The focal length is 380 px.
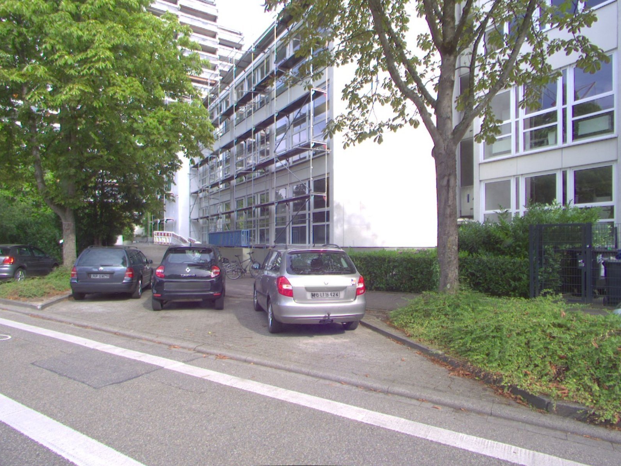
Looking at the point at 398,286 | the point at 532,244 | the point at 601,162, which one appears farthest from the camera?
the point at 601,162

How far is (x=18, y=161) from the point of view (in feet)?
53.1

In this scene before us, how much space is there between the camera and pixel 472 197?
19.0 metres

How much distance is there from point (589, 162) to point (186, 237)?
84.8ft

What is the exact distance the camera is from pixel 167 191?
16.9m

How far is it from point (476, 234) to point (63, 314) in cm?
1099

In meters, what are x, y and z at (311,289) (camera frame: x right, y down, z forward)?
(0.02, 0.86, 6.06)

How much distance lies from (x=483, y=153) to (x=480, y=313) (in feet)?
44.3

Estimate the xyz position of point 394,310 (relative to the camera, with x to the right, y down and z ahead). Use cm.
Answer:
(196, 175, 892)

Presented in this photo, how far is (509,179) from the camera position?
54.7 ft

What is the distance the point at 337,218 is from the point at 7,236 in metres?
26.3

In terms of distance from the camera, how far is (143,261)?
11717 mm

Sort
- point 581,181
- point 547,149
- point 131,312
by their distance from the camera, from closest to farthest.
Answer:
1. point 131,312
2. point 547,149
3. point 581,181

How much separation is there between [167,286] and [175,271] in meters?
0.37

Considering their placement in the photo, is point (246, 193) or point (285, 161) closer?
point (285, 161)

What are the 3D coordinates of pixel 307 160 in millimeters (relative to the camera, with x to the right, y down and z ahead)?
(-143, -3116, 17188)

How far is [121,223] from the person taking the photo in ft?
73.6

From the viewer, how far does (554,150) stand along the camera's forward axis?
594 inches

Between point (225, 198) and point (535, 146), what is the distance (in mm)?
18091

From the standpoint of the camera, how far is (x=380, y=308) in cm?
929

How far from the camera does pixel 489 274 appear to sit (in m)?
10.2

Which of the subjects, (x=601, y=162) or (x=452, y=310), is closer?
(x=452, y=310)

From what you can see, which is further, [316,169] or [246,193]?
[246,193]
